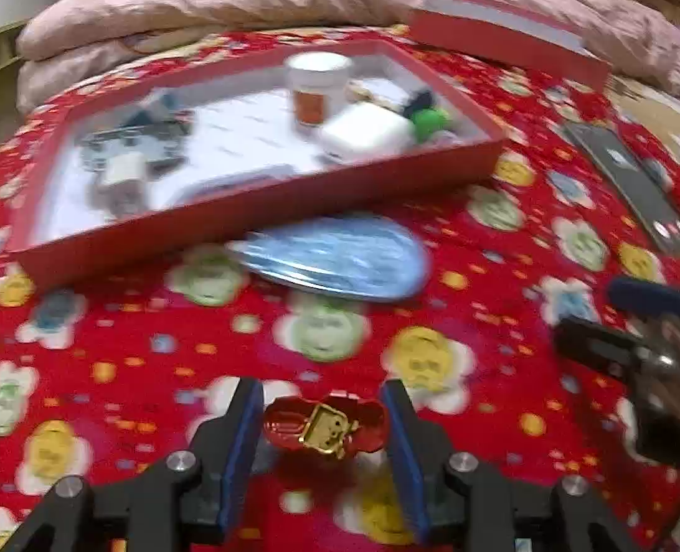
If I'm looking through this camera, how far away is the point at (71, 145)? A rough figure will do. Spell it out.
two hundred thirty-five millimetres
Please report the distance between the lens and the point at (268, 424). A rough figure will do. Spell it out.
one hundred eleven millimetres
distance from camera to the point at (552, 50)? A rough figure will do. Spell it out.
three hundred sixty-two millimetres
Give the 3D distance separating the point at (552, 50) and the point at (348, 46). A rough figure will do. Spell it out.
two hundred eighty-one millimetres
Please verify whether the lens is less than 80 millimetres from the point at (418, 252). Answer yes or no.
no
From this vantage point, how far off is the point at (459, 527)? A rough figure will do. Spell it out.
sixty-four millimetres
